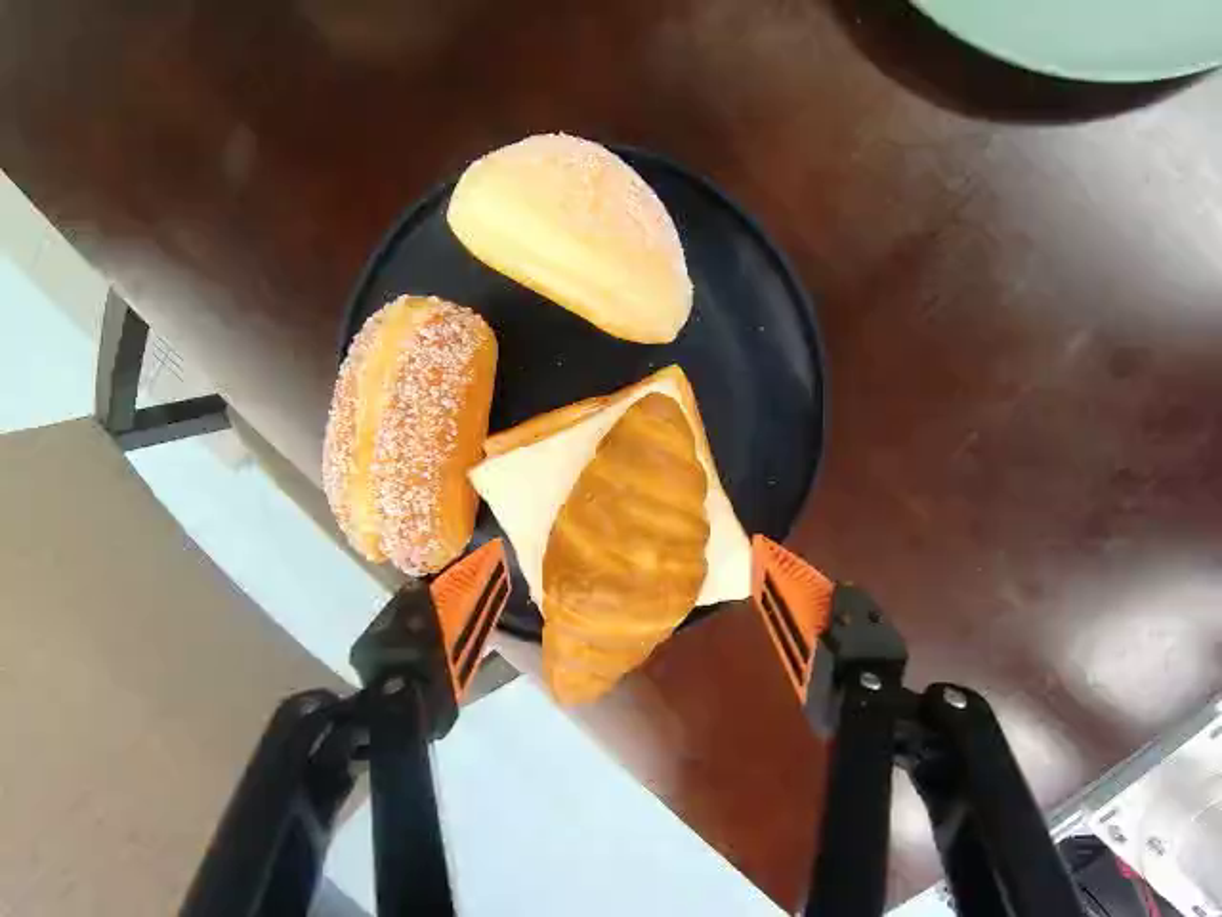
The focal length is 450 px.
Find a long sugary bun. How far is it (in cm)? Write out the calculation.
Location: (405, 430)
Edges: (388, 562), (426, 296)
Apparent span = √((426 − 388)² + (562 − 296)²) = 269 px
Real span ≈ 12.5 cm
Depth = focal length × real span ÷ apparent span = 450 × 12.5 ÷ 269 = 20.9 cm
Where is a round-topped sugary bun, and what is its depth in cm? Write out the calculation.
Location: (577, 232)
Edges: (473, 166), (690, 287)
Apparent span = √((690 − 473)² + (287 − 166)²) = 248 px
Real span ≈ 9.9 cm
Depth = focal length × real span ÷ apparent span = 450 × 9.9 ÷ 248 = 18.0 cm
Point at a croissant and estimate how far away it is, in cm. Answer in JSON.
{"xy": [632, 518], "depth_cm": 17.2}
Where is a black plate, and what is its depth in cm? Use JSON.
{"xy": [772, 411], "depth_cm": 22.8}
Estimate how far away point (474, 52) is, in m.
0.221
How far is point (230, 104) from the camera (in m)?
0.238
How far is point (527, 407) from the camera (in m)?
0.251
